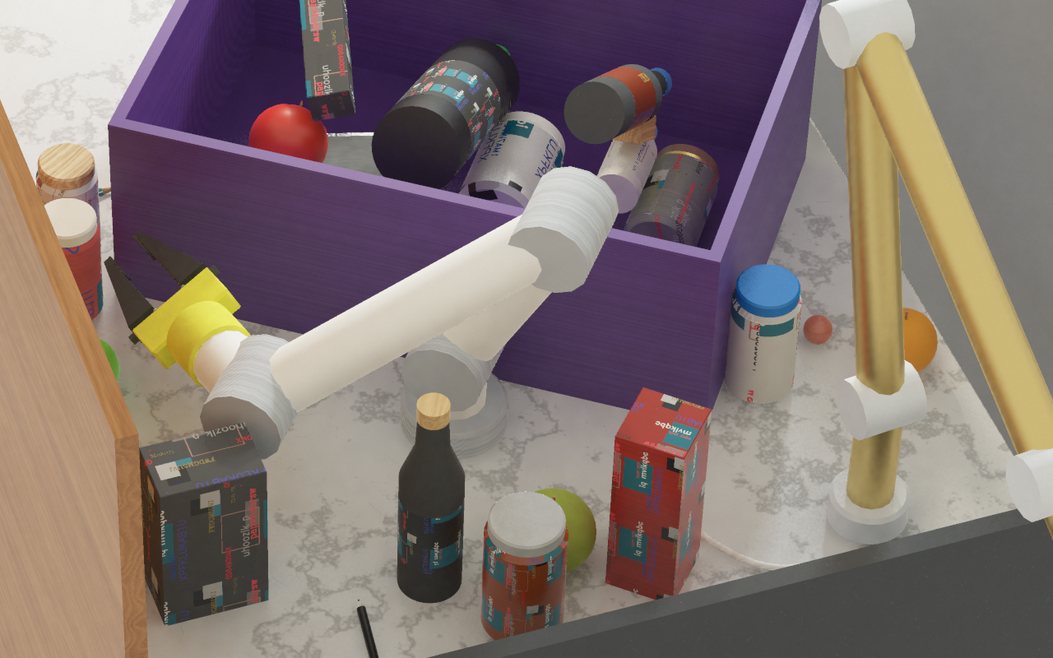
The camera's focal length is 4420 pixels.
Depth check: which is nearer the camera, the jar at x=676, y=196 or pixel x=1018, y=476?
pixel x=1018, y=476
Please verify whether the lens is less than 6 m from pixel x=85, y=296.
yes
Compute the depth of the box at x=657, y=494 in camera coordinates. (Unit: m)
3.98 m
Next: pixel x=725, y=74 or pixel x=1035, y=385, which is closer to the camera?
pixel x=1035, y=385
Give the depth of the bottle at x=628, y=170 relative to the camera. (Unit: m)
4.34 m
